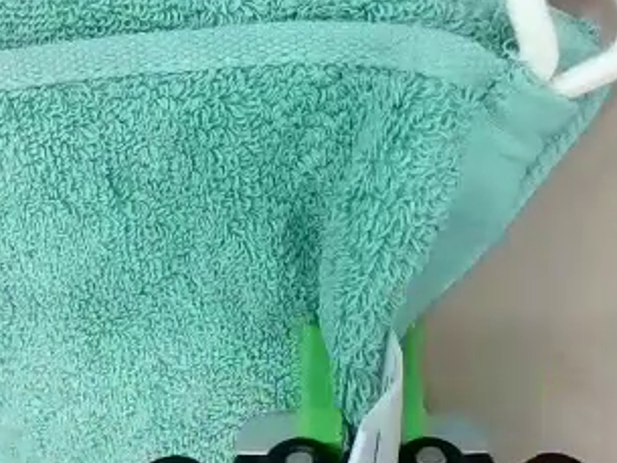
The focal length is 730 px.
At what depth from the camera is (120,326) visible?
16.3 cm

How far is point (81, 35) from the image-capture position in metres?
0.13

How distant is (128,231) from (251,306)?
1.20 inches

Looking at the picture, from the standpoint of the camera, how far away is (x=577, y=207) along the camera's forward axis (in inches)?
5.47

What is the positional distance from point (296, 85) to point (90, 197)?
0.05 metres

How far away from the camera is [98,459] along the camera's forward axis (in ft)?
0.61

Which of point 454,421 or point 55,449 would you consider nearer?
point 454,421

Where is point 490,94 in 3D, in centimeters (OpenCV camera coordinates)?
(3.2, -2.4, 12.5)

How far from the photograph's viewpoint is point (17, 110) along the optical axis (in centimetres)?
14.0

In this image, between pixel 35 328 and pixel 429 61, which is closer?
pixel 429 61

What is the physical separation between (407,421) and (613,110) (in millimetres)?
69

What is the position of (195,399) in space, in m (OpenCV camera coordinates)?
(-0.027, 0.040, 0.170)

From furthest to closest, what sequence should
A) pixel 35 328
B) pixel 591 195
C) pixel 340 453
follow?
pixel 35 328 → pixel 591 195 → pixel 340 453

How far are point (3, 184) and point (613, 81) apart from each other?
0.12 metres

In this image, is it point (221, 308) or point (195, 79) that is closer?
point (195, 79)

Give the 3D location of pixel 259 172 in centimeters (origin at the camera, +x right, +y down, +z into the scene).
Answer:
(-0.9, -1.1, 14.1)

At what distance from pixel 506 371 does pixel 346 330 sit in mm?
44

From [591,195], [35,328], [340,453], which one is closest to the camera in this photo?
[340,453]

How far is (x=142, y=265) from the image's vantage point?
154 millimetres

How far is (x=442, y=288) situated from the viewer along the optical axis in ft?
0.47

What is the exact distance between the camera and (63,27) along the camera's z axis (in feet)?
0.43

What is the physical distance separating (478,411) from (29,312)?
10.7cm

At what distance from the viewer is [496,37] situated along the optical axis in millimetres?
123
